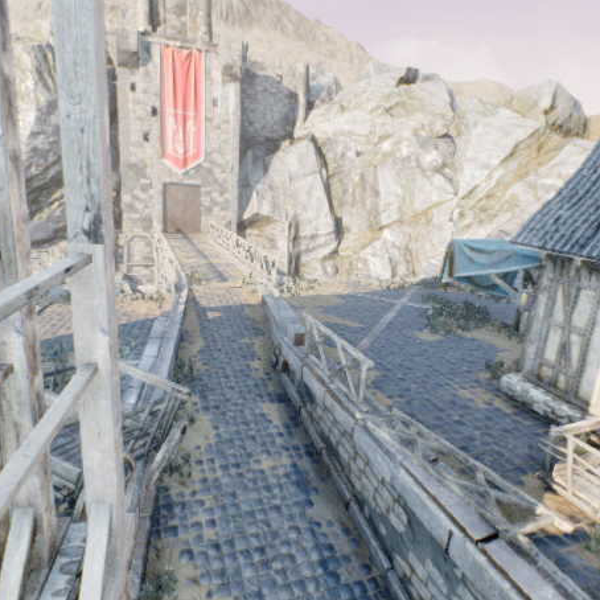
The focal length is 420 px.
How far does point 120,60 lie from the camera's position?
29191 mm

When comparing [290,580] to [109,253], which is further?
[290,580]

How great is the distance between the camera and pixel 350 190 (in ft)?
118

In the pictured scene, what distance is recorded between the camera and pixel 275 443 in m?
10.1

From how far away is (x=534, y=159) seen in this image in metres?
29.8

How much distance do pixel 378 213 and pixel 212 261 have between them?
1511 centimetres

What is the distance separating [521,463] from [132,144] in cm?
3216

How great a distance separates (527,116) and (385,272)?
14.8 meters

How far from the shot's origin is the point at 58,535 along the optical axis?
3.93 meters

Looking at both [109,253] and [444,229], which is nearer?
[109,253]

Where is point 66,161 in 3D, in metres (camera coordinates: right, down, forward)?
(-1.59, -0.95, 2.81)

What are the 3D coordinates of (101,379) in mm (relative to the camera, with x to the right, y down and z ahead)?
(-1563, 621, 3260)

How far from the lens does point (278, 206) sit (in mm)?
35937

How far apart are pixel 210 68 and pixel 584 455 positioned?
3373 centimetres

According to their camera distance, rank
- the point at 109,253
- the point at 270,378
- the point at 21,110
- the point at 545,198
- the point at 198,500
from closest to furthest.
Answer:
1. the point at 109,253
2. the point at 198,500
3. the point at 270,378
4. the point at 545,198
5. the point at 21,110

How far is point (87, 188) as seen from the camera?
288 centimetres

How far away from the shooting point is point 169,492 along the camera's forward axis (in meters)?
8.43

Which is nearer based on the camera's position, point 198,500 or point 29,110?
point 198,500

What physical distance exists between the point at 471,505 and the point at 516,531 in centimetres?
63

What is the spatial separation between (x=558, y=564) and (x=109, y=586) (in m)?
5.24

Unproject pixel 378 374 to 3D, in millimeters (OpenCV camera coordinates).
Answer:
(1911, 1819, 10509)

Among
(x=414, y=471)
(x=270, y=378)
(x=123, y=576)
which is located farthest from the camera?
(x=270, y=378)

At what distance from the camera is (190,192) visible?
110 feet
